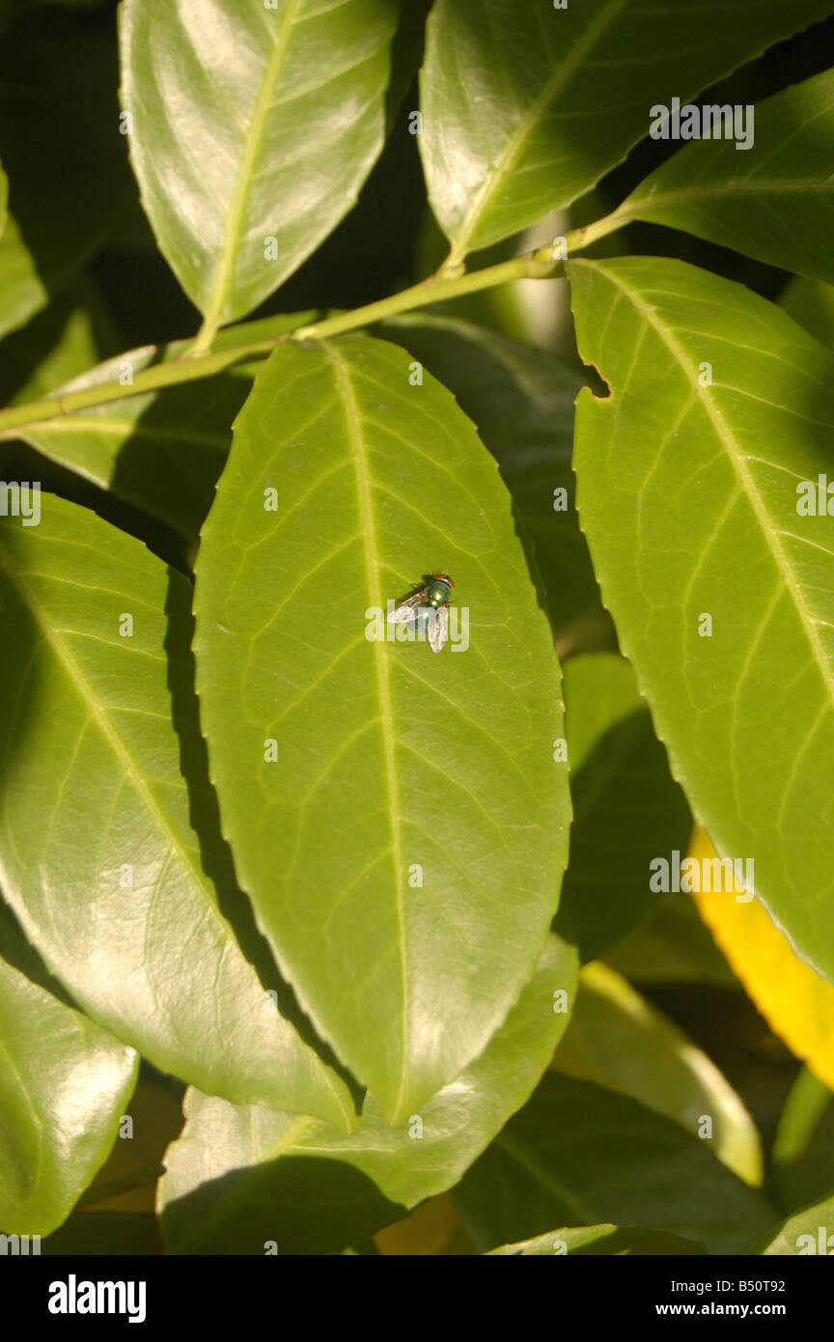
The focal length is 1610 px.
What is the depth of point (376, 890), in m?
0.199
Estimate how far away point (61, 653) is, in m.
0.221
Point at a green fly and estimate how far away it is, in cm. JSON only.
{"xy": [428, 609], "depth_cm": 21.4}
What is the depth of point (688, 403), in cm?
21.7
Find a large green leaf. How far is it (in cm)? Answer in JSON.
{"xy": [372, 723], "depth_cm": 20.6}
